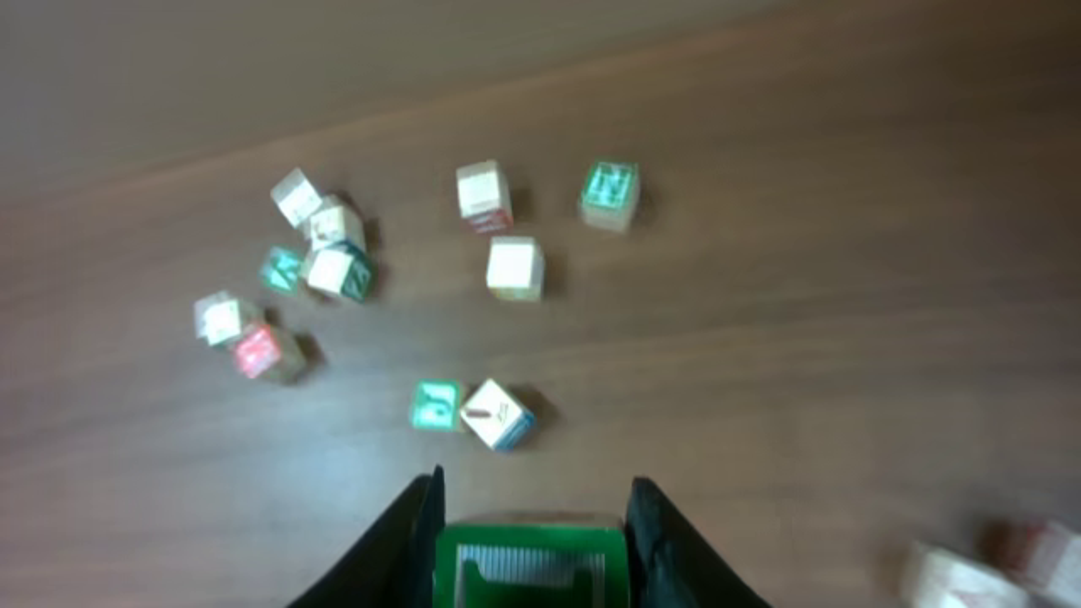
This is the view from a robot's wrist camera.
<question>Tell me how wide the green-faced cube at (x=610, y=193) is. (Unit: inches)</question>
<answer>Around 1.4in</answer>
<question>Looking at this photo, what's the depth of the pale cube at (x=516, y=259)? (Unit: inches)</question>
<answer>Around 14.0in</answer>
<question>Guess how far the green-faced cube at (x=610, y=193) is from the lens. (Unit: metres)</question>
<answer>Around 0.353m</answer>
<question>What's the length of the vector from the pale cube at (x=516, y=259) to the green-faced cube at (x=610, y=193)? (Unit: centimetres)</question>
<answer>Around 7.4cm</answer>
